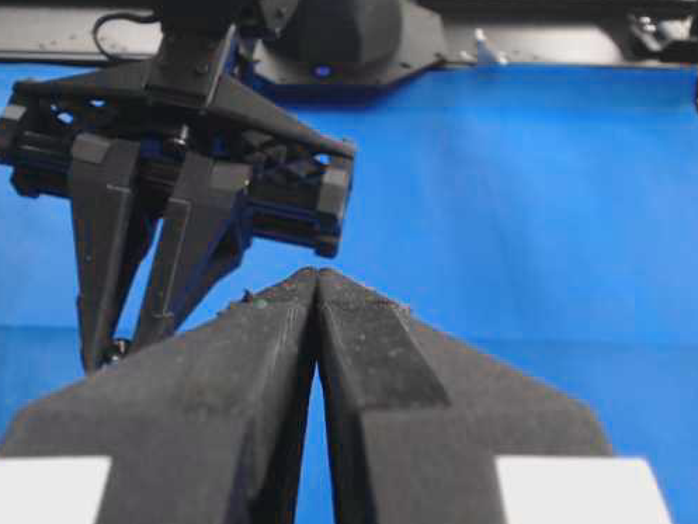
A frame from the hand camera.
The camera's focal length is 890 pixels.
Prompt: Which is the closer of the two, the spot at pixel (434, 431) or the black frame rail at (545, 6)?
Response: the spot at pixel (434, 431)

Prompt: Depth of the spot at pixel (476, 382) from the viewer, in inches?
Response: about 2.8 in

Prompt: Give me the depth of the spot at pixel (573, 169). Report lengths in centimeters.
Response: about 66.0 cm

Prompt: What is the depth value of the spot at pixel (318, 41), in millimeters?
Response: about 715 mm

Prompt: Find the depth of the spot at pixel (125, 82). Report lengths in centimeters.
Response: about 32.5 cm

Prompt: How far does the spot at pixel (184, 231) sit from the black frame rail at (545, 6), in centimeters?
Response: about 66.3 cm

